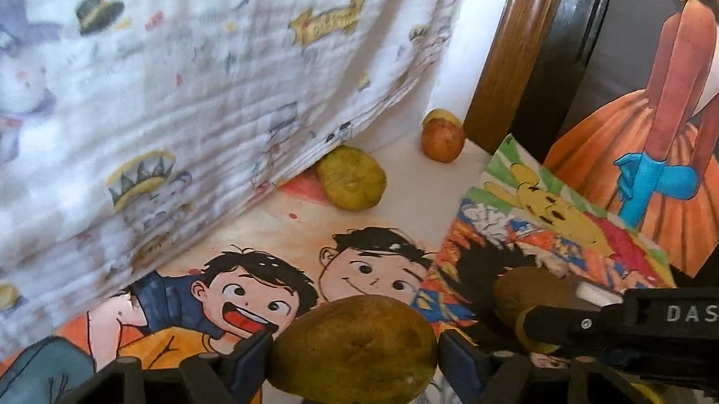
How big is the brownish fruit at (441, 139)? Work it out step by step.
Actual size ≈ 6.2 cm
Opposite edges: (421, 134), (464, 145)
Size in the image = √((464 − 421)² + (145 − 134)²) = 44 px
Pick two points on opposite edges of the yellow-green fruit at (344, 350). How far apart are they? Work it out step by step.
Actual size ≈ 6.0 cm
Opposite edges: (273, 343), (436, 361)
Size in the image = √((436 − 273)² + (361 − 343)²) = 164 px
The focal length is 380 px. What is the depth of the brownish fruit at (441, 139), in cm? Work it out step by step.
Distance from the camera = focal length × actual size ÷ size in the image = 380 × 6.2 ÷ 44 = 53.5 cm
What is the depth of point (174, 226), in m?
0.18
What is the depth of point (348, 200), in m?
0.33
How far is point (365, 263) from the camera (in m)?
0.29
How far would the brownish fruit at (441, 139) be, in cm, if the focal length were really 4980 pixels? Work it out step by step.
Distance from the camera = focal length × actual size ÷ size in the image = 4980 × 6.2 ÷ 44 = 701.7 cm
